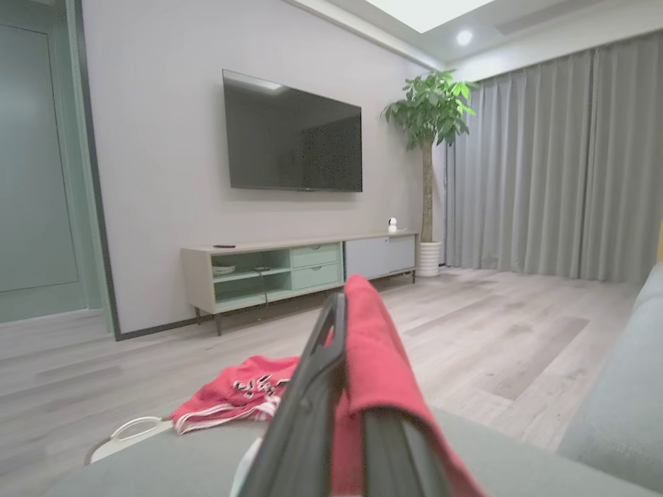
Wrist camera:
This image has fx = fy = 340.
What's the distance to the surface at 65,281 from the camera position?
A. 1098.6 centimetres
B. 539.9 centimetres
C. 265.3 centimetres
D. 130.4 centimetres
C. 265.3 centimetres
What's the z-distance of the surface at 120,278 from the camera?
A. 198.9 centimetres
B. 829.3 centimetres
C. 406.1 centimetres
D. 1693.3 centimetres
A. 198.9 centimetres
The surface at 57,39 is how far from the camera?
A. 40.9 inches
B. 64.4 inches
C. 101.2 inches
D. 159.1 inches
C. 101.2 inches
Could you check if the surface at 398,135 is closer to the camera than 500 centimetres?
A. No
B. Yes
B. Yes
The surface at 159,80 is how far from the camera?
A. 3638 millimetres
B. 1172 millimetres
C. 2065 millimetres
C. 2065 millimetres
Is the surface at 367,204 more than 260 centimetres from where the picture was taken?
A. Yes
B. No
A. Yes
